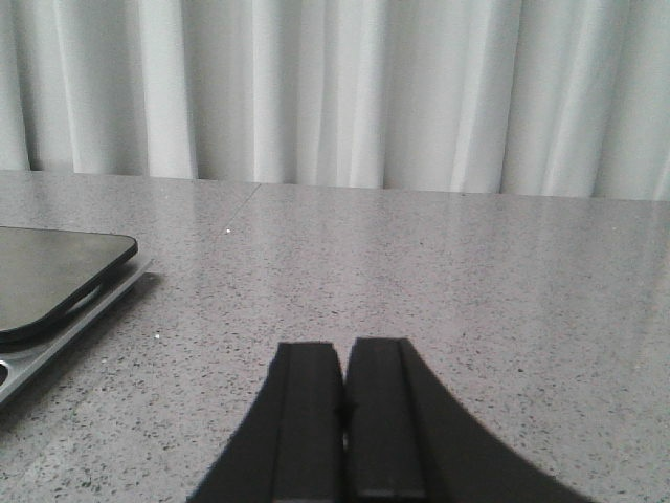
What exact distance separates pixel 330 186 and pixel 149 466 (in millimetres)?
535

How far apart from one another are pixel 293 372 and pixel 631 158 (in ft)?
2.431

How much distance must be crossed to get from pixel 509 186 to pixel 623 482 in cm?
53.6

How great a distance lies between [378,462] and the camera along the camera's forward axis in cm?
7.4

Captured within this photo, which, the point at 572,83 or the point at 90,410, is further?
the point at 572,83

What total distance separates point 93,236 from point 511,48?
0.531 m

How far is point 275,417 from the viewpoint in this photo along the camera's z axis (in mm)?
81

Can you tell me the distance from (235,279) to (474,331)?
188 millimetres

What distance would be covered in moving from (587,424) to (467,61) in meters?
0.512

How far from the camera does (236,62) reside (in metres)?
0.700

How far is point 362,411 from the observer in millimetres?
84

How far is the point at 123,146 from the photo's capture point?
0.752 meters

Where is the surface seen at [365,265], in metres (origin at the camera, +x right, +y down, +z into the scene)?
(0.030, 0.023, 0.446)

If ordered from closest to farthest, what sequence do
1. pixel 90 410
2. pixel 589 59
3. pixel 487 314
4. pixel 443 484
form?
pixel 443 484
pixel 90 410
pixel 487 314
pixel 589 59

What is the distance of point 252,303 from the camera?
375 mm

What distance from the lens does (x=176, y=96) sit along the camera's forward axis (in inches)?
27.08

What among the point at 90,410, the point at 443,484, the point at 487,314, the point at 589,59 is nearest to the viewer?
the point at 443,484

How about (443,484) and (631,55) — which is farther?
(631,55)

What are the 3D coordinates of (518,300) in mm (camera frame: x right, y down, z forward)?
(143, 46, 395)

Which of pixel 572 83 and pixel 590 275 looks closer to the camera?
pixel 590 275

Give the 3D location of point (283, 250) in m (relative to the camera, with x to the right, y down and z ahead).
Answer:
(-0.045, 0.011, 0.474)

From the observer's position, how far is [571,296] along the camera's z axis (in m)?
0.404

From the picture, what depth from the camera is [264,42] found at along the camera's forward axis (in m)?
0.660
